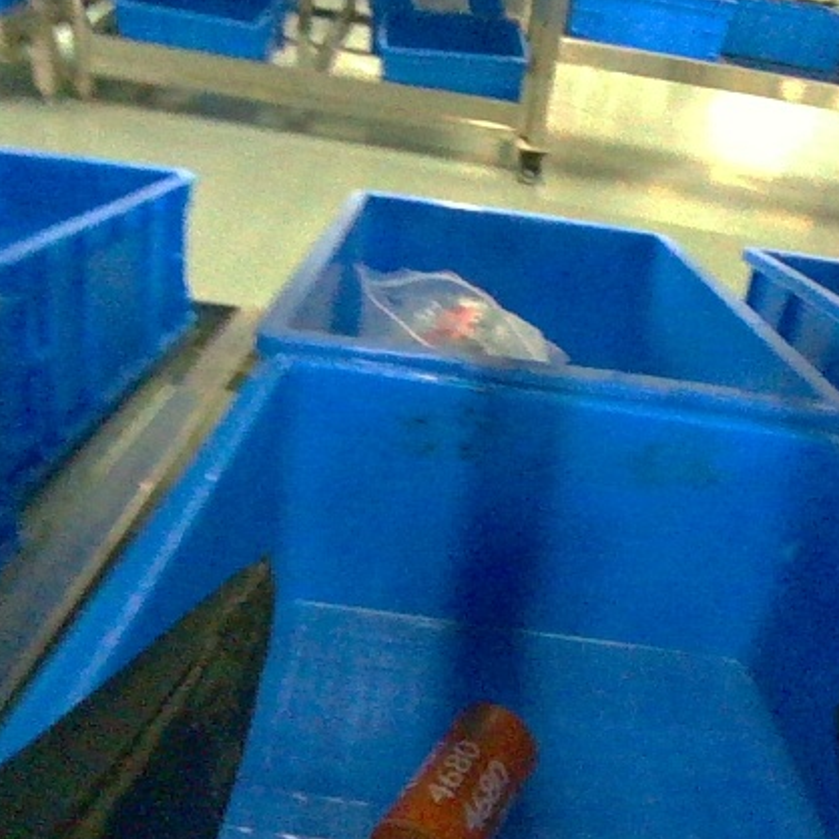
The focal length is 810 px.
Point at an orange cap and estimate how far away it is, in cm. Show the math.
Location: (454, 793)
Opposite edges: (419, 775), (494, 832)
Span in pixels = √((494 − 419)² + (832 − 775)²) = 94 px
True span ≈ 3.9 cm
Distance from the camera = focal length × true span / span in pixels = 810 × 3.9 / 94 = 33.6 cm
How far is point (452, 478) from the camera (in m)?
0.449
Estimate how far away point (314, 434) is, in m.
0.435
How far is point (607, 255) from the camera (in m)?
0.880
